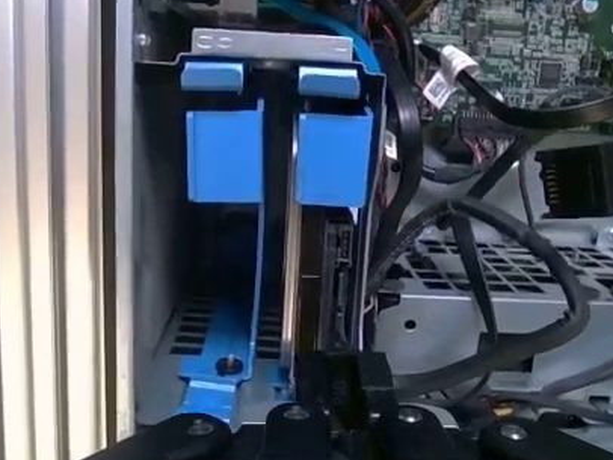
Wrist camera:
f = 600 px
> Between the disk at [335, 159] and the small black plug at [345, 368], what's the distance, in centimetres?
About 5.7 centimetres
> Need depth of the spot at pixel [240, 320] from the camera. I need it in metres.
About 0.255 metres
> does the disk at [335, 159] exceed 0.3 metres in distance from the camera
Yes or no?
No
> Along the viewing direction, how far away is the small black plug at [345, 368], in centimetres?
About 15.7 centimetres
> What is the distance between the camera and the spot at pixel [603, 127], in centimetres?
About 30.6 centimetres
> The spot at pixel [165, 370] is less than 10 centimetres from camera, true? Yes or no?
No
